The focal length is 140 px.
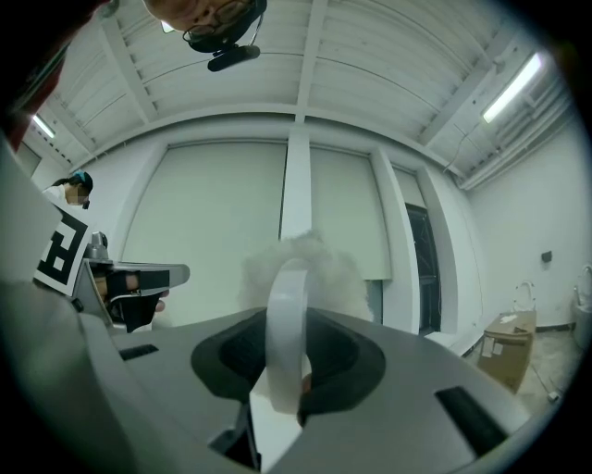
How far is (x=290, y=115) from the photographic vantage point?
4.442 feet

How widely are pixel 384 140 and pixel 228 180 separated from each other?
196.4cm

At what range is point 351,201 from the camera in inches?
50.26

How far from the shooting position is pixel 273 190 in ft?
4.04

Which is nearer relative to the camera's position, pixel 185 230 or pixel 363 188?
pixel 185 230

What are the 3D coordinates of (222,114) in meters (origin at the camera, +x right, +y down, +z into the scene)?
(-0.887, -1.470, 1.237)

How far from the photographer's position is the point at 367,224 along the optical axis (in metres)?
1.22

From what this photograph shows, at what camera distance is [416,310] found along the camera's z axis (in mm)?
818

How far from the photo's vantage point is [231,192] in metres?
1.17

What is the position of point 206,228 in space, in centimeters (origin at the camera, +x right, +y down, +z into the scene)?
(-74.1, -7.3, 103.9)

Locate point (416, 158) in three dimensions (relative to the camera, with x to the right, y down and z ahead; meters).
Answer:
(1.717, -1.121, 1.478)

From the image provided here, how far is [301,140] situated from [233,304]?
159.6cm

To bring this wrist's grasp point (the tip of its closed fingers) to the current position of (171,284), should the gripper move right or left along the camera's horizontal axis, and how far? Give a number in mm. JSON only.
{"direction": "left", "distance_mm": 162}

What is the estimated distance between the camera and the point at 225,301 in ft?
2.93

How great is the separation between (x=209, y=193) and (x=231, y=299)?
3.110 feet

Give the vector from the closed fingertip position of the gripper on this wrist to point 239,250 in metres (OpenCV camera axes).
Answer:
(-0.437, 0.050, 0.928)

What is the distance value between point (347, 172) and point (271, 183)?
2.717 ft

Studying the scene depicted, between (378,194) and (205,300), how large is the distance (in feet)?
6.16

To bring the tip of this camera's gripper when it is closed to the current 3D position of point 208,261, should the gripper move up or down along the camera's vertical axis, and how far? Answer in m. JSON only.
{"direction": "down", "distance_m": 0.134}

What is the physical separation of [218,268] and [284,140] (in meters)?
1.49

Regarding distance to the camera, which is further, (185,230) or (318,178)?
(318,178)

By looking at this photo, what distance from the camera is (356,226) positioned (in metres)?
1.19

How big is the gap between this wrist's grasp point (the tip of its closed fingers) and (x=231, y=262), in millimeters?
1018

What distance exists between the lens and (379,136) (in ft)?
4.77
